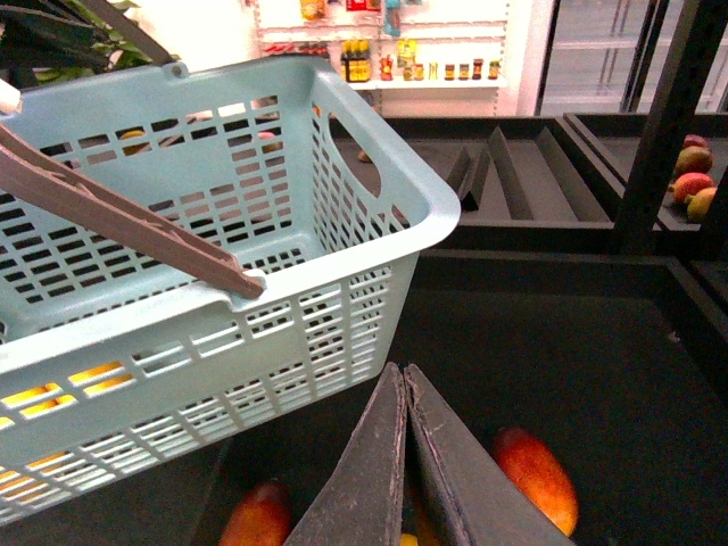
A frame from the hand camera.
Q1. As seen in the photo, which lies farther from the camera: the spot at pixel x=79, y=398 or the spot at pixel x=408, y=216?
[a] the spot at pixel x=408, y=216 [b] the spot at pixel x=79, y=398
A1. a

Q2. Estimate the real-world distance between the basket seen at x=342, y=261 and the spot at pixel x=79, y=398.
[a] 0.650 meters [b] 0.073 meters [c] 0.314 meters [d] 0.152 meters
A2. d

Q3. camera to the basket seen at x=342, y=261 distance pls
[a] 0.143 meters [b] 0.345 meters [c] 0.222 meters
A3. c

Q4. What's the extra depth of the spot at pixel x=582, y=152 beyond the spot at pixel x=225, y=337?
[a] 1.198 meters [b] 0.842 meters
A4. b

Q5. Can you estimate how far the spot at pixel x=276, y=87 is from the spot at pixel x=225, y=337?
[a] 0.508 meters [b] 0.078 meters [c] 0.145 meters [d] 0.272 meters
A5. d

Q6. Compute the depth of the spot at pixel x=276, y=87 in camera coordinates.
[a] 0.208 meters [b] 0.419 meters [c] 0.104 meters
A6. b

Q7. Which object, the spot at pixel x=154, y=184 or the spot at pixel x=87, y=455, has more distance to the camera?
[a] the spot at pixel x=87, y=455 [b] the spot at pixel x=154, y=184
A7. b

